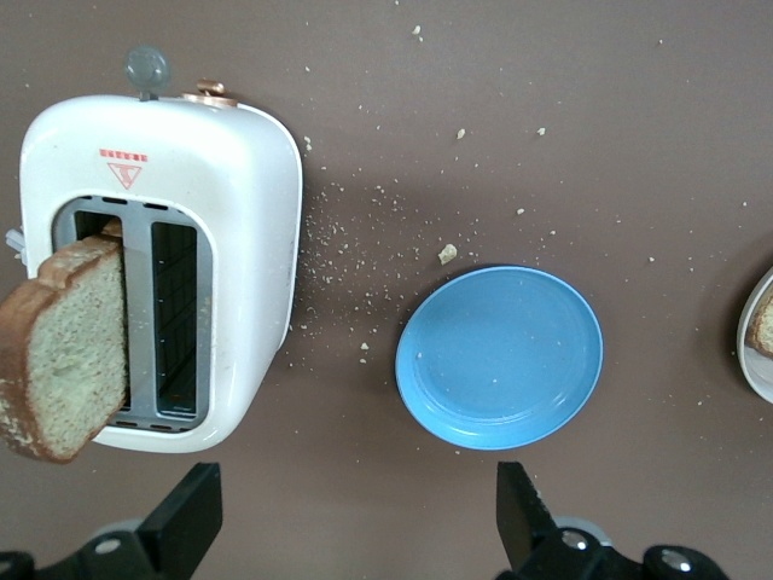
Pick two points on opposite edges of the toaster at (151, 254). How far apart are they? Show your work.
True size ≈ 21.9 cm
Edges: (127, 447), (171, 98)
Apparent size = √((171 - 127)² + (447 - 98)²) = 352 px
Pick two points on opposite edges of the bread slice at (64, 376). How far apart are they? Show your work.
True size ≈ 11.1 cm
Edges: (64, 248), (64, 462)
Apparent size = 462 - 248 = 214 px
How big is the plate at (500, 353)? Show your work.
True size ≈ 19.7 cm
Edges: (396, 357), (602, 357)
Apparent size = 602 - 396 = 206 px
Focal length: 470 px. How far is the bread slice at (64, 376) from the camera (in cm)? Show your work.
Depth = focal length × true size / apparent size = 470 × 11.1 / 214 = 24.4 cm
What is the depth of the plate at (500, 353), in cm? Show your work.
Depth = focal length × true size / apparent size = 470 × 19.7 / 206 = 44.9 cm
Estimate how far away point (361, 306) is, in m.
0.45
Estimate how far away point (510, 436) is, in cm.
48.3
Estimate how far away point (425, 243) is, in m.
0.43
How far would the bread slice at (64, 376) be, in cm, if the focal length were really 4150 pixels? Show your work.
Depth = focal length × true size / apparent size = 4150 × 11.1 / 214 = 215.3 cm
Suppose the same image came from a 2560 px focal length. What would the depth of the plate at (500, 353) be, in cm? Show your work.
Depth = focal length × true size / apparent size = 2560 × 19.7 / 206 = 244.8 cm
